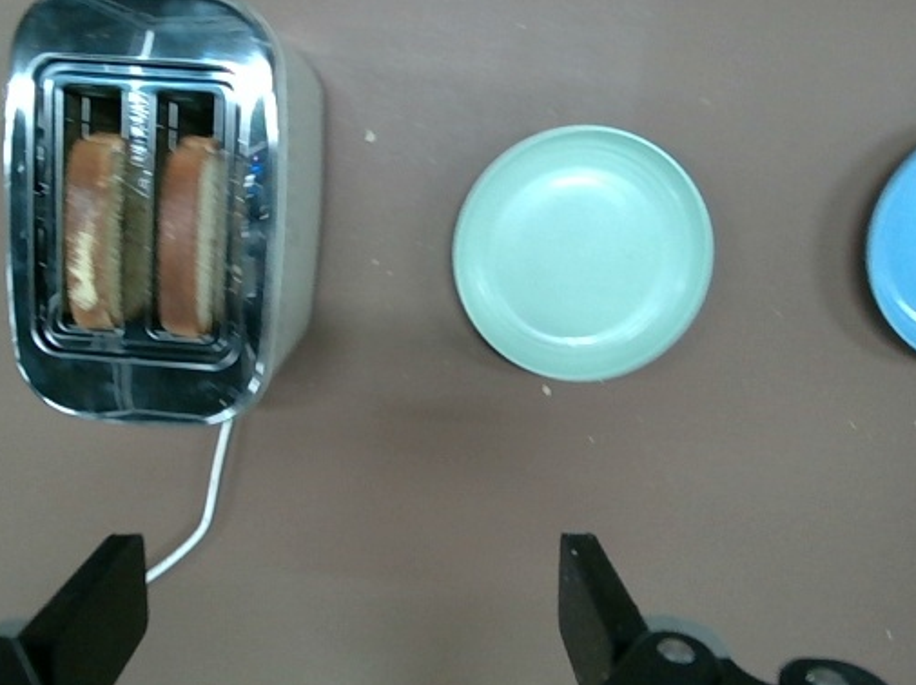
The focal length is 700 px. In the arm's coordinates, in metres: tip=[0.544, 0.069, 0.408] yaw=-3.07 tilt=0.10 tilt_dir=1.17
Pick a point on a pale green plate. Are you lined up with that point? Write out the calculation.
Pale green plate: pixel (584, 229)
Going straight down, the gripper lands at: (410, 269)
Offset right in the picture ≈ 0.139 m
Offset up in the picture ≈ 0.031 m
Picture right, in the arm's axes = (cos(yaw), sin(yaw)) = (cos(-3.07), sin(-3.07)) = (-0.997, -0.072)
Picture up, in the arm's axes = (-sin(yaw), cos(yaw)) = (0.072, -0.997)
Move = offset right × picture right + offset up × picture up = 0.139 × (-0.997, -0.072) + 0.031 × (0.072, -0.997) = (-0.136, -0.041) m
Goal = tip + move = (0.544, 0.069) + (-0.136, -0.041) = (0.408, 0.028) m
Distance to move = √((-0.136)² + (-0.041)²) = 0.142 m
Lined up (within 0.02 m)? 0.142 ≥ 0.02, so no
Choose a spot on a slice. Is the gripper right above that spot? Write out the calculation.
Slice: pixel (194, 203)
Going straight down, the gripper lands at: (410, 269)
Offset right in the picture ≈ -0.100 m
Offset up in the picture ≈ 0.069 m
Picture right, in the arm's axes = (cos(yaw), sin(yaw)) = (cos(-3.07), sin(-3.07)) = (-0.997, -0.072)
Picture up, in the arm's axes = (-sin(yaw), cos(yaw)) = (0.072, -0.997)
Move = offset right × picture right + offset up × picture up = -0.100 × (-0.997, -0.072) + 0.069 × (0.072, -0.997) = (0.105, -0.062) m
Goal = tip + move = (0.544, 0.069) + (0.105, -0.062) = (0.649, 0.007) m
Distance to move = √(0.105² + (-0.062)²) = 0.122 m
Lined up (within 0.02 m)? 0.122 ≥ 0.02, so no
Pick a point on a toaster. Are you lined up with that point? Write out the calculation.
Toaster: pixel (136, 66)
Going straight down, the gripper lands at: (410, 269)
Offset right in the picture ≈ -0.138 m
Offset up in the picture ≈ 0.141 m
Picture right, in the arm's axes = (cos(yaw), sin(yaw)) = (cos(-3.07), sin(-3.07)) = (-0.997, -0.072)
Picture up, in the arm's axes = (-sin(yaw), cos(yaw)) = (0.072, -0.997)
Move = offset right × picture right + offset up × picture up = -0.138 × (-0.997, -0.072) + 0.141 × (0.072, -0.997) = (0.148, -0.131) m
Goal = tip + move = (0.544, 0.069) + (0.148, -0.131) = (0.692, -0.062) m
Distance to move = √(0.148² + (-0.131)²) = 0.198 m
Lined up (within 0.02 m)? 0.198 ≥ 0.02, so no
